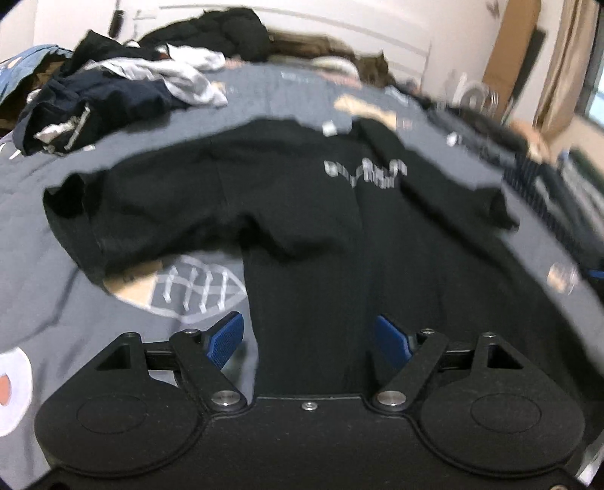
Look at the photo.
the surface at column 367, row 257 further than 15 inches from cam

no

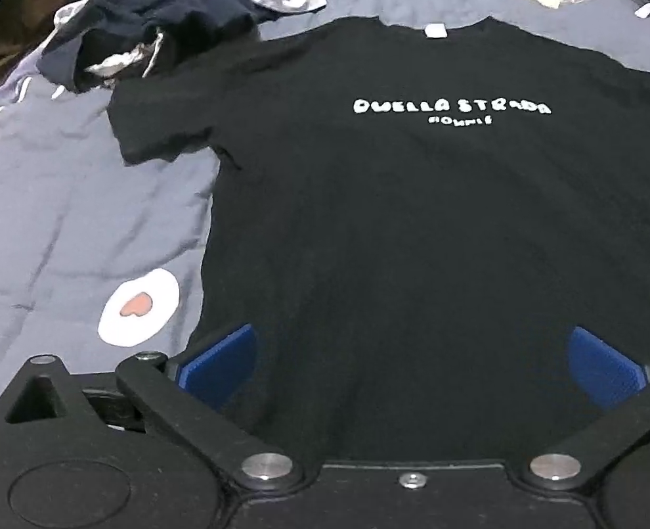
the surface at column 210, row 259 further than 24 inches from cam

no

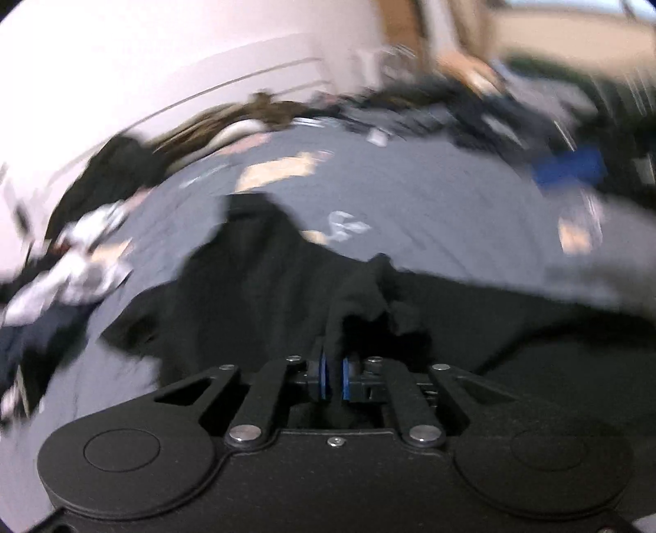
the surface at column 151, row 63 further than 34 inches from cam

yes

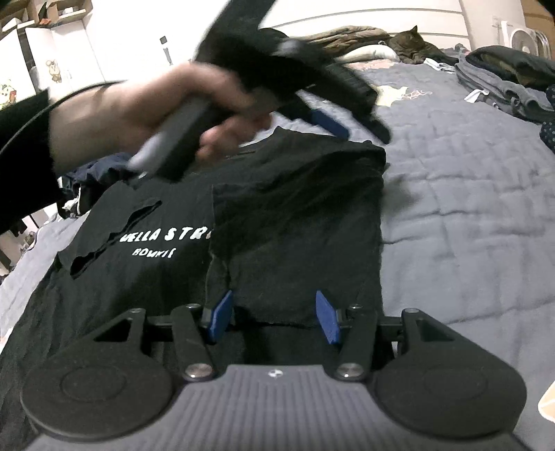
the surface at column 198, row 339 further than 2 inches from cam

yes

